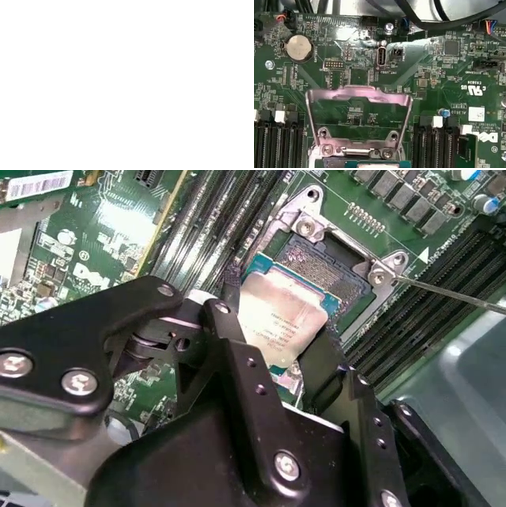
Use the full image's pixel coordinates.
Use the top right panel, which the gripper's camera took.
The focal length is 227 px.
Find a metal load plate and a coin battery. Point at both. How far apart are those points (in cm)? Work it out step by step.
Metal load plate: at (360, 110), depth ≈ 18.1 cm
Coin battery: at (298, 48), depth ≈ 17.6 cm
Offset across the image ≈ 6.9 cm
Depth offset = 18.1 − 17.6 = 0.5 cm
Distance = √(offset across the image² + depth offset²) = √(6.9² + 0.5²) = 6.9 cm
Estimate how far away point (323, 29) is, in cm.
18.3
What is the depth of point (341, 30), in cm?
18.3
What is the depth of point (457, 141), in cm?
17.1
